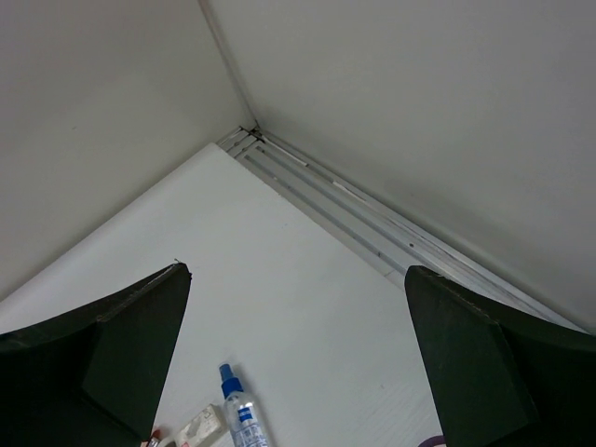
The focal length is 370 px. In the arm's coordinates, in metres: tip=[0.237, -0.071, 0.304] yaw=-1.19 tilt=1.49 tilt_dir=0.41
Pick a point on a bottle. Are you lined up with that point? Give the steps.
Bottle: pixel (240, 412)
Going straight down, the gripper lands at: (373, 405)
Error right in the image ≈ -0.141 m
Error up in the image ≈ -0.005 m
Image right, in the arm's axes = (cos(yaw), sin(yaw)) = (cos(-1.19), sin(-1.19)) = (0.372, -0.928)
Image up, in the arm's axes = (-sin(yaw), cos(yaw)) = (0.928, 0.372)
Move = error right · image right + error up · image up = -0.141 · (0.372, -0.928) + (-0.005) · (0.928, 0.372) = (-0.057, 0.129) m
Goal = tip + move = (0.237, -0.071) + (-0.057, 0.129) = (0.180, 0.058) m
Length of the move = √((-0.057)² + 0.129²) = 0.141 m
Lined up (within 0.02 m)? 0.141 ≥ 0.02, so no
